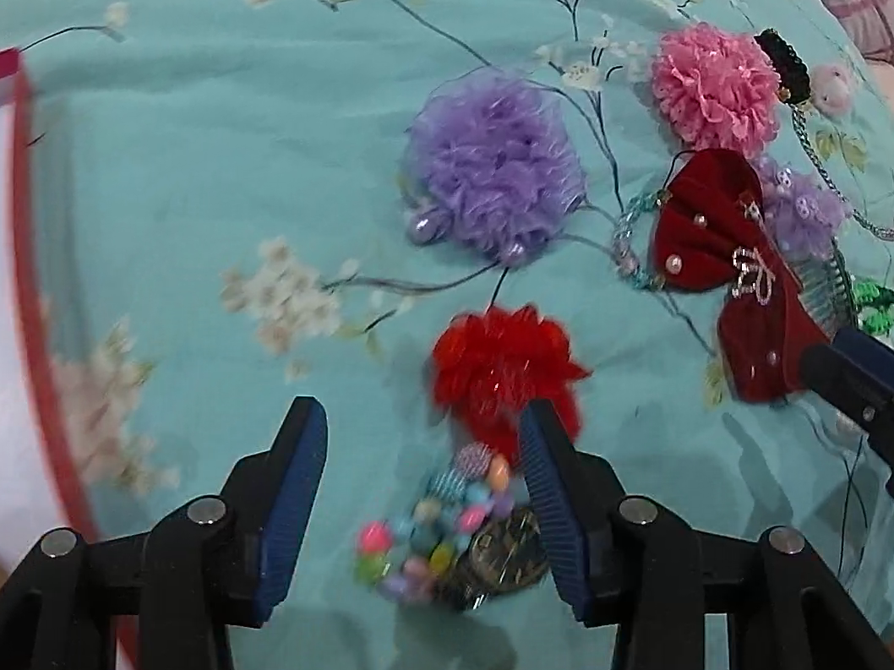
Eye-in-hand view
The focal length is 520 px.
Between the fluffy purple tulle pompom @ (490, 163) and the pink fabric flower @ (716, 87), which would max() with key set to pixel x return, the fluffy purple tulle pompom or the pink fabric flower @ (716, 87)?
the pink fabric flower
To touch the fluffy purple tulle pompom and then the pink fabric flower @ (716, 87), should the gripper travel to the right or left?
right
